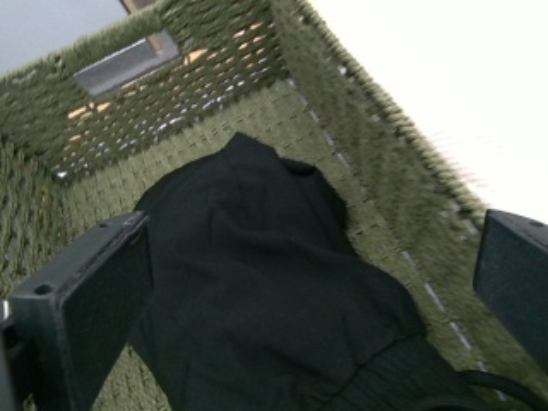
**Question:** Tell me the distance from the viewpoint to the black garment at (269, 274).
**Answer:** Somewhere near 20.5 centimeters.

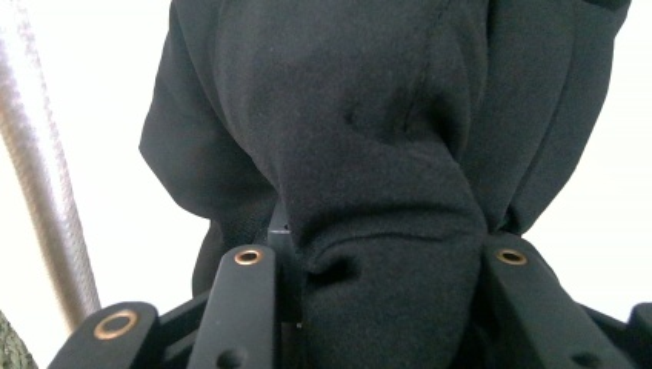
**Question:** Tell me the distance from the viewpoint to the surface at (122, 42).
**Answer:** Somewhere near 31.3 centimeters.

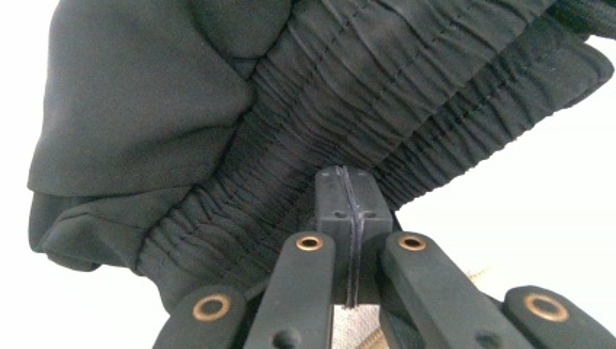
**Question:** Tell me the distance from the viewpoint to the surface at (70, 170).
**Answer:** Somewhere near 9.1 centimeters.

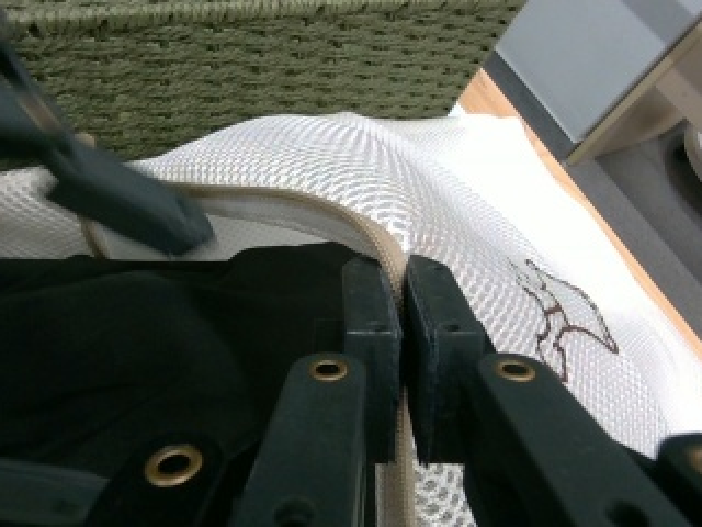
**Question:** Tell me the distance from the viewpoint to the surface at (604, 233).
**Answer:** Somewhere near 38.7 centimeters.

